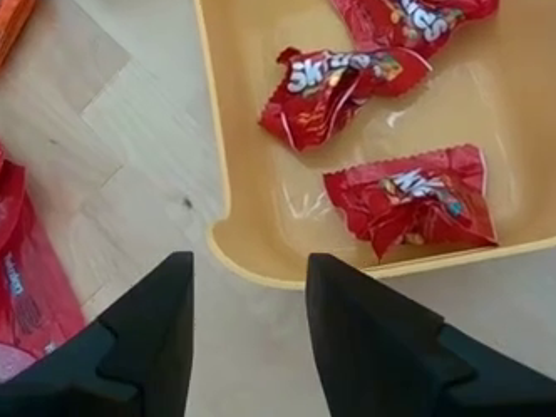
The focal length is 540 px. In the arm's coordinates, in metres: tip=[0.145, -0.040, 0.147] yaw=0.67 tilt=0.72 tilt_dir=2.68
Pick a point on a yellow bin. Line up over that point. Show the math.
Yellow bin: pixel (528, 97)
Going straight down, the gripper lands at: (343, 303)
Error right in the picture ≈ 0.085 m
Error up in the picture ≈ 0.083 m
Picture right, in the arm's axes = (cos(yaw), sin(yaw)) = (cos(0.67), sin(0.67)) = (0.784, 0.621)
Picture up, in the arm's axes = (-sin(yaw), cos(yaw)) = (-0.621, 0.784)
Move = error right * picture right + error up * picture up = 0.085 * (0.784, 0.621) + 0.083 * (-0.621, 0.784) = (0.015, 0.118) m
New position = tip + move = (0.145, -0.040) + (0.015, 0.118) = (0.160, 0.078) m
Length of the move = sqrt(0.015^2 + 0.118^2) = 0.119 m
Lined up already (within 0.02 m)? 0.119 >= 0.02, so no
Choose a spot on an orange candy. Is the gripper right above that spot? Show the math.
Orange candy: pixel (15, 4)
Going straight down, the gripper lands at: (343, 303)
Error right in the picture ≈ -0.190 m
Error up in the picture ≈ 0.189 m
Picture right, in the arm's axes = (cos(yaw), sin(yaw)) = (cos(0.67), sin(0.67)) = (0.784, 0.621)
Picture up, in the arm's axes = (-sin(yaw), cos(yaw)) = (-0.621, 0.784)
Move = error right * picture right + error up * picture up = -0.190 * (0.784, 0.621) + 0.189 * (-0.621, 0.784) = (-0.266, 0.030) m
New position = tip + move = (0.145, -0.040) + (-0.266, 0.030) = (-0.121, -0.010) m
Length of the move = sqrt((-0.266)^2 + 0.030^2) = 0.268 m
Lined up (within 0.02 m)? 0.268 >= 0.02, so no
